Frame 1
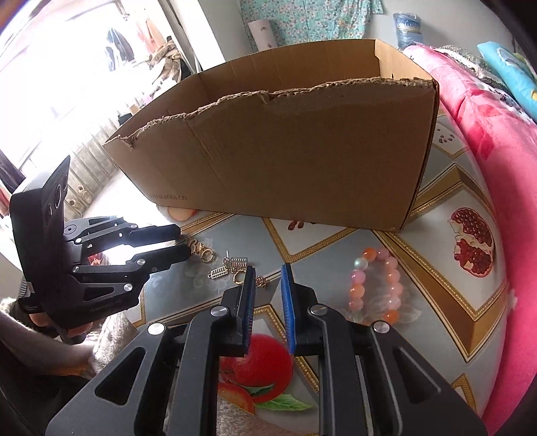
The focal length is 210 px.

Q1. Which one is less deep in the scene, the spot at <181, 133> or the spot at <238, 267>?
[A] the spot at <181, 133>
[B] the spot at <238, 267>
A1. [A] the spot at <181, 133>

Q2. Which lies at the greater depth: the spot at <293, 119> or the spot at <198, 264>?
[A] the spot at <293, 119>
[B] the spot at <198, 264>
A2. [B] the spot at <198, 264>

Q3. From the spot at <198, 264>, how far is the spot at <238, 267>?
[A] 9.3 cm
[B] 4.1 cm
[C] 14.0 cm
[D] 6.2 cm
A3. [B] 4.1 cm

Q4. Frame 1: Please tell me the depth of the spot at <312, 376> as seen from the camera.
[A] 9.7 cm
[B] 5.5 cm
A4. [A] 9.7 cm

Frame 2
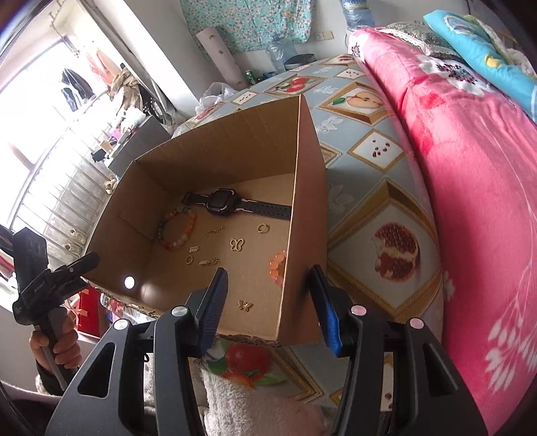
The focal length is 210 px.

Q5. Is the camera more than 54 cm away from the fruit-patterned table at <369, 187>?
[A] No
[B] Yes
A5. [A] No

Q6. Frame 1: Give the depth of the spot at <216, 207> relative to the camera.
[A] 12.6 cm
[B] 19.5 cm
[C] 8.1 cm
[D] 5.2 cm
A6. [B] 19.5 cm

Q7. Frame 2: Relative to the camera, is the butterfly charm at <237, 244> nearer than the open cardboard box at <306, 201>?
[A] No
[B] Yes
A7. [A] No

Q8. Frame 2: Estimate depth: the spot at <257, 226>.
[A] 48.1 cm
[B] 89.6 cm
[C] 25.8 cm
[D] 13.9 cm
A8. [C] 25.8 cm

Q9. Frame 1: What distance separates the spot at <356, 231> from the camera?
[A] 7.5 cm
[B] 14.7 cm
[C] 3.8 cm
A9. [B] 14.7 cm

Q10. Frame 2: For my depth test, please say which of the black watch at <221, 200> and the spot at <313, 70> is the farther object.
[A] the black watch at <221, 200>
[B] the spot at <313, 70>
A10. [B] the spot at <313, 70>

